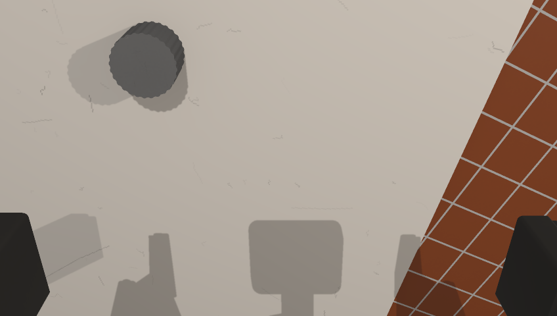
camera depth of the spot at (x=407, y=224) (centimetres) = 23
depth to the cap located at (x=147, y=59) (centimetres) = 17
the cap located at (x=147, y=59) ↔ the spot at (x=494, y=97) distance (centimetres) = 14
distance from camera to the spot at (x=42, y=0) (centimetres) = 18
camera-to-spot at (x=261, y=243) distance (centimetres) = 23
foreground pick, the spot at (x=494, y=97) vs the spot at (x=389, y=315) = spot at (x=494, y=97)
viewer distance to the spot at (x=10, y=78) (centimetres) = 19
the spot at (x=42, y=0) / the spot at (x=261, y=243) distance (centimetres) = 14
